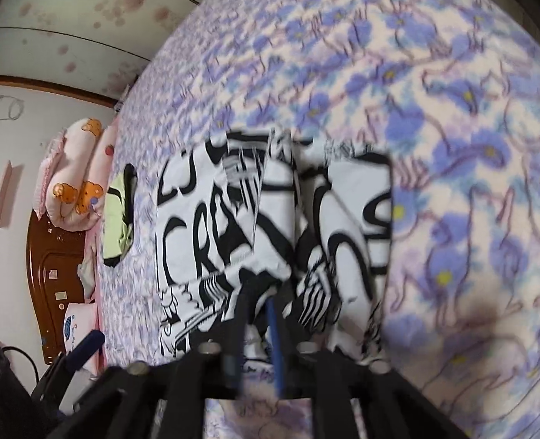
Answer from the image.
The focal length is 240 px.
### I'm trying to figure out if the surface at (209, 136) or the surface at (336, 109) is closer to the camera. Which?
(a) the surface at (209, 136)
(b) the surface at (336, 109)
(b)

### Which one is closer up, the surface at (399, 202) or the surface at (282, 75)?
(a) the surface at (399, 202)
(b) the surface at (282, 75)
(a)

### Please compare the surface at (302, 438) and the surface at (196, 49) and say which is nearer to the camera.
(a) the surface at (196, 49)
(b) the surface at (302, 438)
(b)

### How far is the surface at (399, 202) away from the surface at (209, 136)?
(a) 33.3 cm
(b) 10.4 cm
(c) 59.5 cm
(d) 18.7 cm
(a)

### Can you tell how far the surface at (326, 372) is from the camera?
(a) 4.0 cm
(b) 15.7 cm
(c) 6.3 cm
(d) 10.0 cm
(c)

